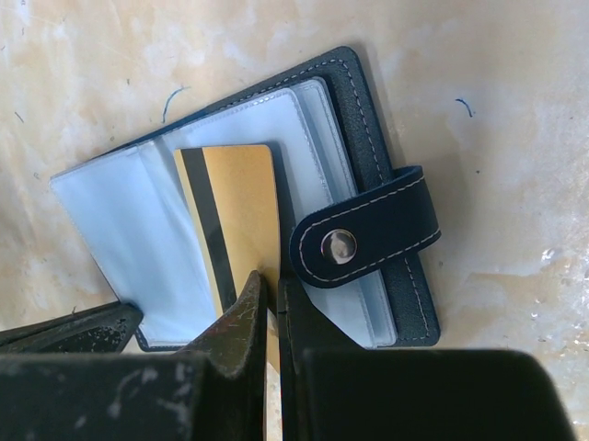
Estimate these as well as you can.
[INFO] relative depth the spot at (340,300) wrt the spot at (375,234): 2.6 cm.
[INFO] camera depth of the spot at (378,226): 11.6 cm.
[INFO] the spot at (271,163) z distance from camera: 13.5 cm.
[INFO] est. distance the spot at (271,163) to the spot at (375,234): 4.3 cm.
